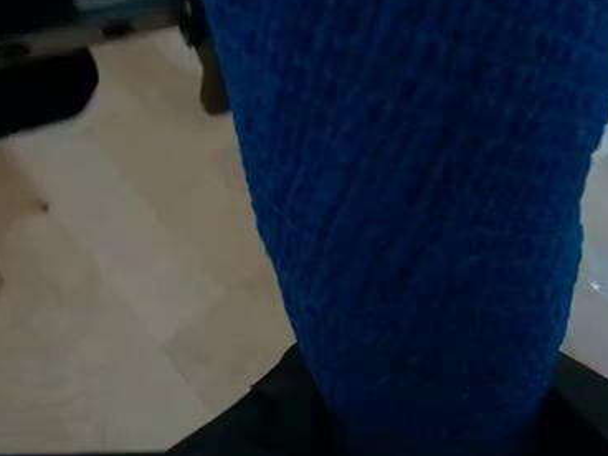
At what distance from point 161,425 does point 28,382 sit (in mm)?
75

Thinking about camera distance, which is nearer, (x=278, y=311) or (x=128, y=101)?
(x=278, y=311)

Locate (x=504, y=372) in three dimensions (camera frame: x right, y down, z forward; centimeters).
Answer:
(2.5, 1.8, 6.5)

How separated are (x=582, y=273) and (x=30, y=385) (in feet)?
0.930

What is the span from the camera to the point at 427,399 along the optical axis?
6.6 centimetres

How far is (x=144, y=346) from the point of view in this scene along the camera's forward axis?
0.921 ft

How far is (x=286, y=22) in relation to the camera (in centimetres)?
5.4

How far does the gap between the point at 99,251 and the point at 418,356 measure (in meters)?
0.290

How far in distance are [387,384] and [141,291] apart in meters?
0.254

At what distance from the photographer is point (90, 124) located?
0.394 meters

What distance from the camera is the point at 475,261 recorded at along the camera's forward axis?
0.193 ft

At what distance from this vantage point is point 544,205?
5.8 cm

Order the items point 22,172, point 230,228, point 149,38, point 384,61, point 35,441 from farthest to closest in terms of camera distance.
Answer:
point 149,38 → point 22,172 → point 230,228 → point 35,441 → point 384,61

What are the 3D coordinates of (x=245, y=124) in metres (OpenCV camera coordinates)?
(-0.006, -0.012, 0.064)

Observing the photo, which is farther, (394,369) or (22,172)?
(22,172)

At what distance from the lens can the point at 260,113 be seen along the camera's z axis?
60 millimetres

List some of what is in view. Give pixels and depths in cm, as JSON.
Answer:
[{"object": "blue roll", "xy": [412, 199], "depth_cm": 5.6}]

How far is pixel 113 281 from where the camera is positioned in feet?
1.011
